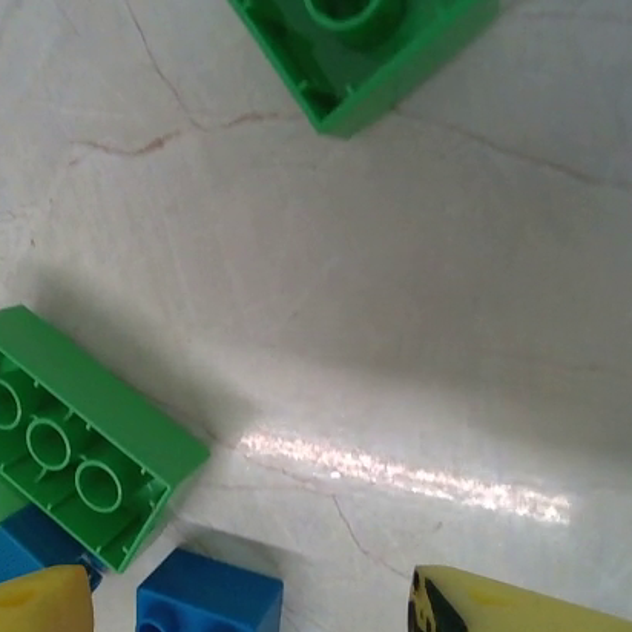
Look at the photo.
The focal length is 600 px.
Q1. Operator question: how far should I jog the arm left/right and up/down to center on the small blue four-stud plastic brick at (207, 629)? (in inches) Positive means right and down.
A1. [-0.4, 1.7]

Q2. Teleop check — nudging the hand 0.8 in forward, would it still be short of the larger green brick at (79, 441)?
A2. yep

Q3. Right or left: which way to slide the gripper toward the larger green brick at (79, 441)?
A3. left

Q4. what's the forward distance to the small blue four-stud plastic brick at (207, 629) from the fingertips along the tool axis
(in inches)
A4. 1.2

